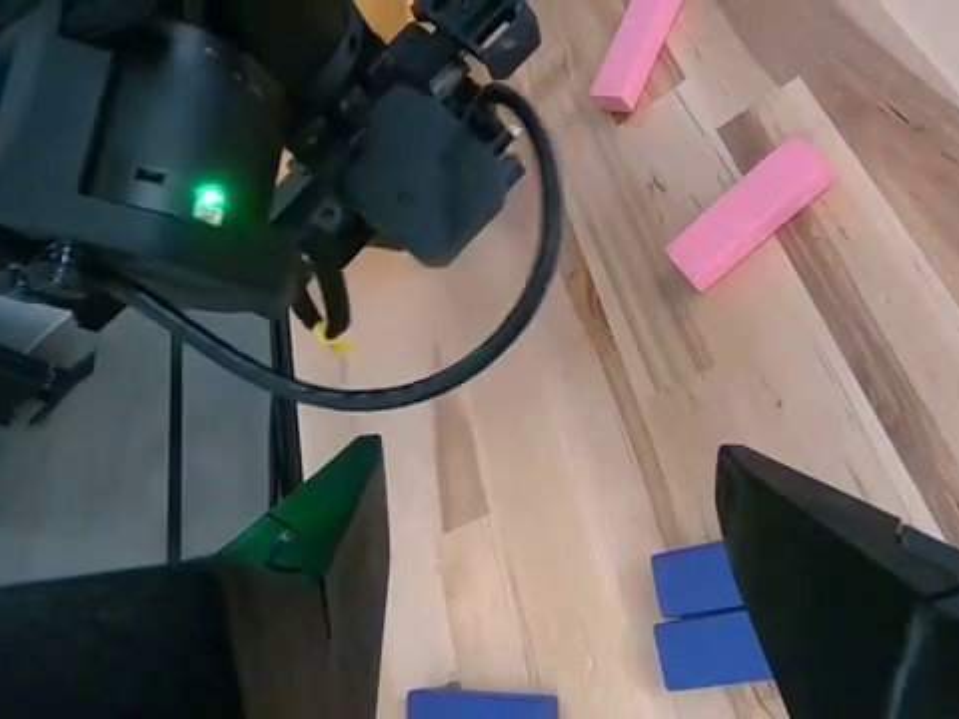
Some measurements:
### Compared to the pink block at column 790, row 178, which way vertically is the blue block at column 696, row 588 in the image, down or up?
down

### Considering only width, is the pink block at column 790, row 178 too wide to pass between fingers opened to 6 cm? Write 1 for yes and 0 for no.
0

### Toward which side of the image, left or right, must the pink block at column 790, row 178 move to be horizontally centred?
left

